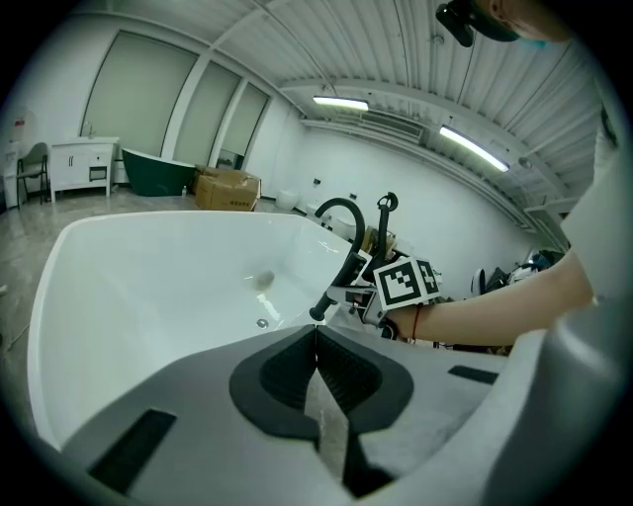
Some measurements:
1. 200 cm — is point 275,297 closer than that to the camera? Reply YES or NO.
YES
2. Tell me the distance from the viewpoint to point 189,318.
59.6 cm
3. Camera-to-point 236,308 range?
78.7 cm
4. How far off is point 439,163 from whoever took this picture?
221.1 cm
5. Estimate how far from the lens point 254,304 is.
86.5 cm
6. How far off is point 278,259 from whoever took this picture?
116.4 cm
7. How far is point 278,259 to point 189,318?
72.7 cm
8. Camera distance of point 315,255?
123.8 cm
